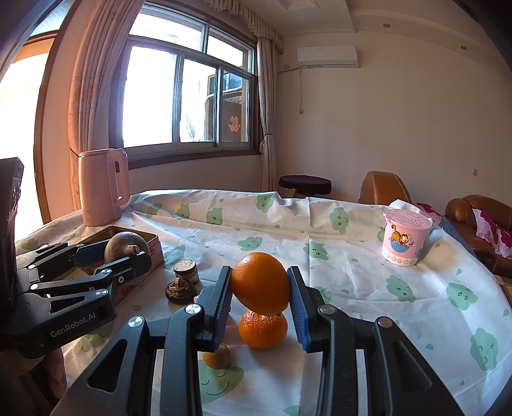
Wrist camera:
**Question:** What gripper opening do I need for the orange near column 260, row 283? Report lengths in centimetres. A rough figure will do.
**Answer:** The real-world width of the orange near column 260, row 283 is close to 4 cm.

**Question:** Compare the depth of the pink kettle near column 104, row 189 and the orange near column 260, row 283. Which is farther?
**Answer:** Of the two, the pink kettle near column 104, row 189 and the orange near column 260, row 283, the farther is the pink kettle.

